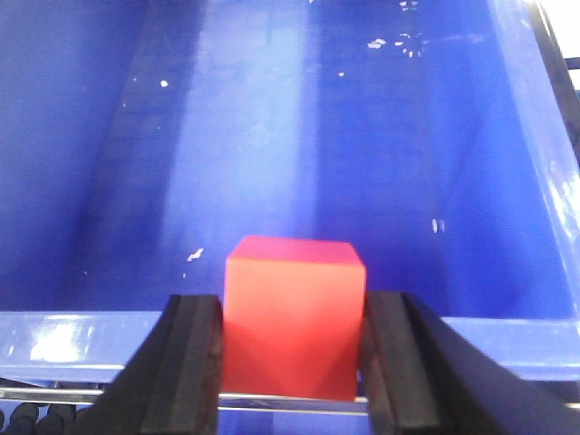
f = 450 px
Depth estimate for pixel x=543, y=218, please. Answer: 21 cm
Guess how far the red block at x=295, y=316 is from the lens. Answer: 10 cm
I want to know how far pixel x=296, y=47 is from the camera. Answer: 49 cm
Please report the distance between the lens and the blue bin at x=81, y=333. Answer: 18 cm
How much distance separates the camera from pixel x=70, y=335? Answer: 18 cm
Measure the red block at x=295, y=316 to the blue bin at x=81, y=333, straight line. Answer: 12 cm
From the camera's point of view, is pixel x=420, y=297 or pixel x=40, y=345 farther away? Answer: pixel x=420, y=297
